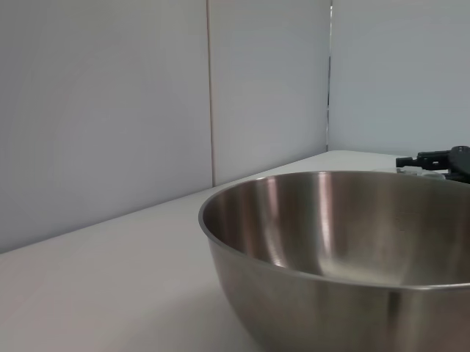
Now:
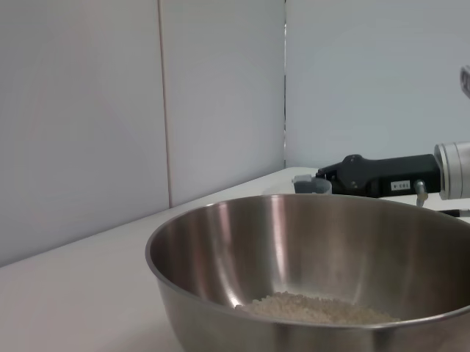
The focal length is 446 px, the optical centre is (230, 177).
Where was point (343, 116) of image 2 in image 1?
[389, 101]
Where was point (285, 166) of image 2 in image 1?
[327, 149]
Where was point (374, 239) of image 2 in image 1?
[422, 217]
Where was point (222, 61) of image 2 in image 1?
[268, 42]
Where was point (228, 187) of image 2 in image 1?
[269, 169]
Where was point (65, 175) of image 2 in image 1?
[118, 150]
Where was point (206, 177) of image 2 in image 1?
[249, 158]
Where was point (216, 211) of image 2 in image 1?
[265, 185]
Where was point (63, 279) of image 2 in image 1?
[116, 246]
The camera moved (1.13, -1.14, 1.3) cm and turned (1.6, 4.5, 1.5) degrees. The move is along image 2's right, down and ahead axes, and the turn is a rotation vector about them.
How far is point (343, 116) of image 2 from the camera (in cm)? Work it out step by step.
Same point in image 1: (389, 101)
Lens distortion: small
Without the rotation = (389, 101) rotated by (-1.6, -4.5, -1.5) degrees = (348, 112)
Shift in x = 348 − 343 = 5 px, too small to triangulate
Estimated depth ≈ 92.0 cm
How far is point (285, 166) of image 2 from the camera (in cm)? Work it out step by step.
Same point in image 1: (327, 149)
Lens distortion: small
Without the rotation = (327, 149) rotated by (-1.6, -4.5, -1.5) degrees = (290, 160)
Shift in y = 160 − 166 = -6 px, too small to triangulate
Estimated depth ≈ 102.0 cm
